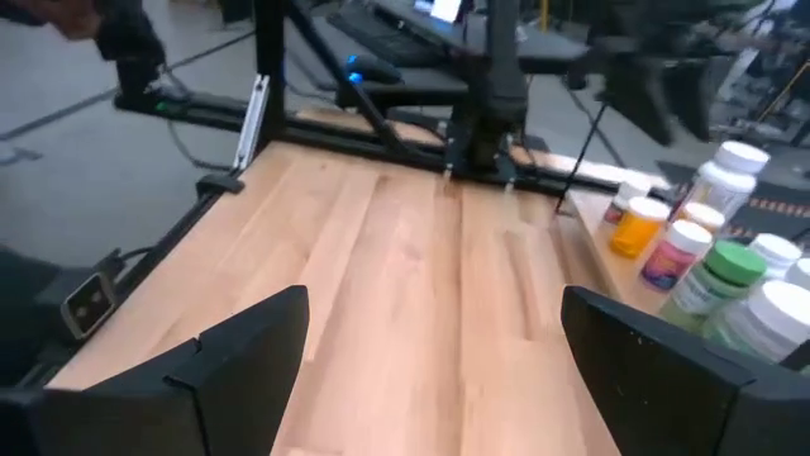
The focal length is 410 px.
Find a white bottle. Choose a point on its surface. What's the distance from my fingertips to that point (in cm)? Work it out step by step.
Where the fingertips would meet: pixel (442, 301), depth ~ 10.9 cm
White bottle: pixel (724, 184), depth ~ 51.7 cm
Ahead = object depth - fingertip depth = 51.7 - 10.9 = 40.8 cm
Right of the fingertips ~ 39.8 cm
Down from the fingertips ~ -7.8 cm
Total distance = sqrt(ahead**2 + right**2 + down**2) = sqrt(40.8**2 + 39.8**2 + (-7.8)**2) = 57.5 cm
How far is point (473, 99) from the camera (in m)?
0.648
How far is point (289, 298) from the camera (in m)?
0.096
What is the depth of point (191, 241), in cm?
48.1
